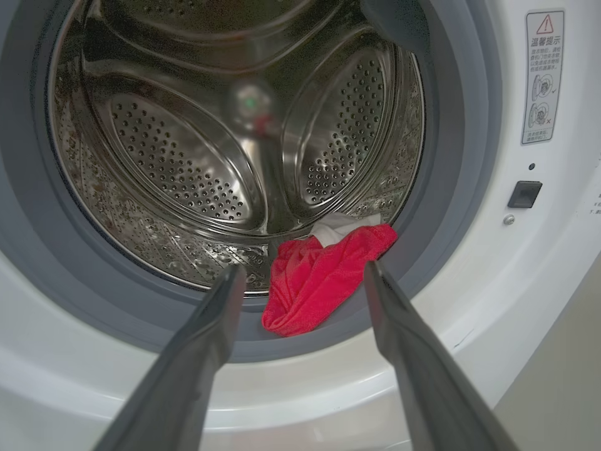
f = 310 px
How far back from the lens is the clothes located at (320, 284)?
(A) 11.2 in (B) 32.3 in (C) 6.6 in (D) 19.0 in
A
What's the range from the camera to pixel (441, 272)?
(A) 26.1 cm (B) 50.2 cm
A
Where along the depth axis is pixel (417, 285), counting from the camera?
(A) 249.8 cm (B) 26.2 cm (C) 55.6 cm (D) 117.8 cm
B
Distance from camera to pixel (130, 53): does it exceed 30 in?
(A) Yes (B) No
B
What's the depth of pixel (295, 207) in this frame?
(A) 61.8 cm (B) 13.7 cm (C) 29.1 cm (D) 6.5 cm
A
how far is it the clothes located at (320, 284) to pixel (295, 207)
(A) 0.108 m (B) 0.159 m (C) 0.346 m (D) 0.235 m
C
